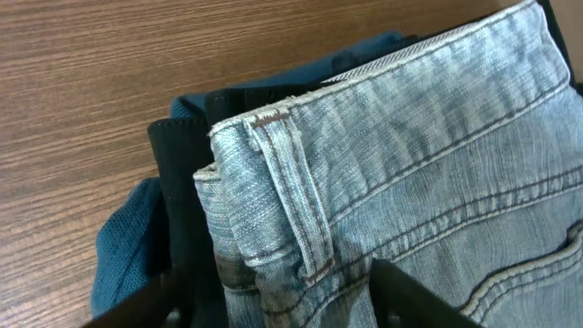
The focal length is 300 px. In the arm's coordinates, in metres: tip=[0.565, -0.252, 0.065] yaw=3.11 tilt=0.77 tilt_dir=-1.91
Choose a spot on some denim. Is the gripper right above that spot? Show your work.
Denim: pixel (410, 168)
Where the gripper would land: (252, 263)
Gap right in the picture: about 0.043 m
Gap up in the picture: about 0.034 m
Picture right, in the arm's axes = (cos(yaw), sin(yaw)) = (cos(3.11), sin(3.11)) = (-1.000, 0.032)
Picture up, in the arm's axes = (-sin(yaw), cos(yaw)) = (-0.032, -1.000)
Move = gap right * picture right + gap up * picture up = 0.043 * (-1.000, 0.032) + 0.034 * (-0.032, -1.000) = (-0.044, -0.033) m
New position = tip + move = (0.565, -0.252) + (-0.044, -0.033) = (0.521, -0.285) m
Length of the move = sqrt((-0.044)^2 + (-0.033)^2) = 0.055 m
Lined up (within 0.02 m)? 0.055 >= 0.02, so no
